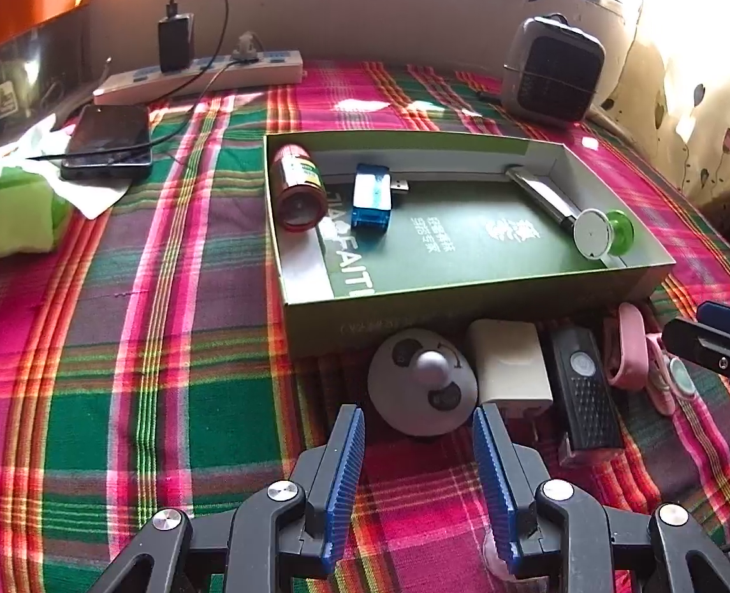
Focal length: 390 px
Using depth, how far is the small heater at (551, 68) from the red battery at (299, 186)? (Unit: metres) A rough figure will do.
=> 0.36 metres
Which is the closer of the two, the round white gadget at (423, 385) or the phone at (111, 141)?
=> the round white gadget
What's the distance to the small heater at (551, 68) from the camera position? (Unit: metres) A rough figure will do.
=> 0.36 metres
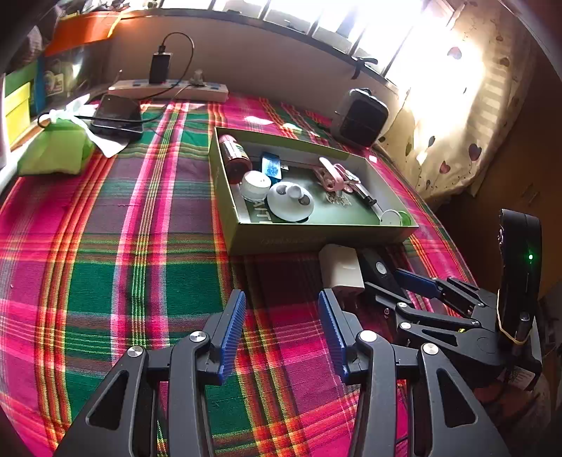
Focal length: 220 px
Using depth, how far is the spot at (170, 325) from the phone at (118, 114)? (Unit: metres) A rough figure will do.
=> 0.28 metres
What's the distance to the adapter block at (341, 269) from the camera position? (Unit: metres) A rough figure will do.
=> 0.16 metres
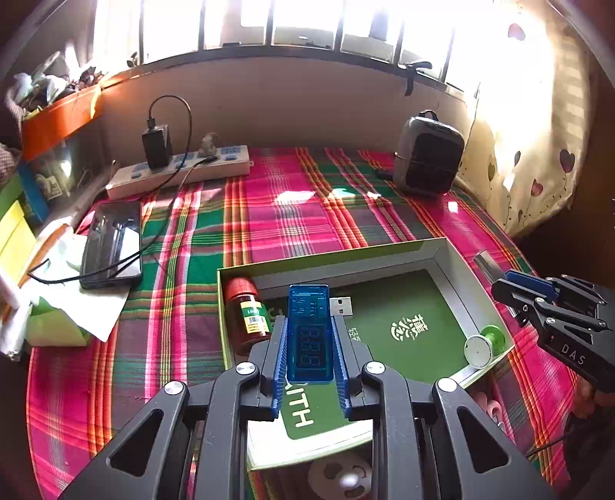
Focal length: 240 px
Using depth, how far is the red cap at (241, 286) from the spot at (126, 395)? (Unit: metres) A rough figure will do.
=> 0.14 metres
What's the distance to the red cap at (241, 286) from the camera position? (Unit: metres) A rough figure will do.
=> 0.17 metres
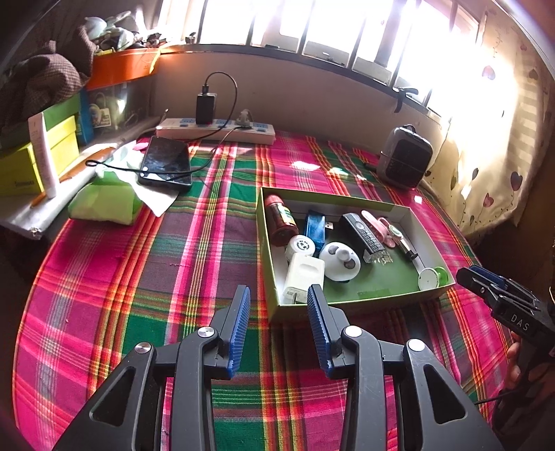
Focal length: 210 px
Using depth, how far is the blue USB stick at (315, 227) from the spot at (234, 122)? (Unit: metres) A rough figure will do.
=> 0.33 metres
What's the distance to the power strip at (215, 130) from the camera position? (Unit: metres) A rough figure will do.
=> 0.38 metres
